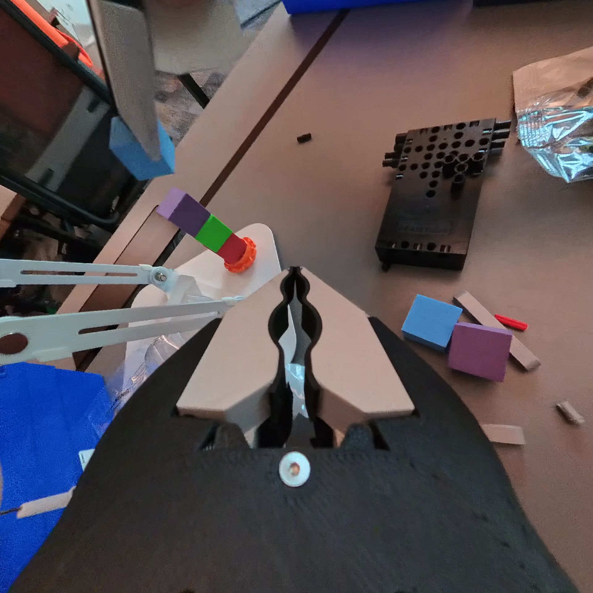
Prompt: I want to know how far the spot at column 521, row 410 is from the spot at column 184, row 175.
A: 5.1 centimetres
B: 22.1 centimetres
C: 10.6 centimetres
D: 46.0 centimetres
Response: D: 46.0 centimetres

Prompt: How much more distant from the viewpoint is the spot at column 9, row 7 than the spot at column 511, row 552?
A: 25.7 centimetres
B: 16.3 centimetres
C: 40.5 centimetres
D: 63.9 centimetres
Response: D: 63.9 centimetres

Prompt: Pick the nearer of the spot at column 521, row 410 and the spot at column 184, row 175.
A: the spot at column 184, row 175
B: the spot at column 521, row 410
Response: B: the spot at column 521, row 410

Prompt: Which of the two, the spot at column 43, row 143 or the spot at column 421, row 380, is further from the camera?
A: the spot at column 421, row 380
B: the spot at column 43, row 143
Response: B: the spot at column 43, row 143

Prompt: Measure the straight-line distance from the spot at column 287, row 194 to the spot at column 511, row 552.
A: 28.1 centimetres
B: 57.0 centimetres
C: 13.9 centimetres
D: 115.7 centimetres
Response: A: 28.1 centimetres

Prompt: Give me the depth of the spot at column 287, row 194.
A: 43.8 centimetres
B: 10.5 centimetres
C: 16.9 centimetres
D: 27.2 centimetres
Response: D: 27.2 centimetres

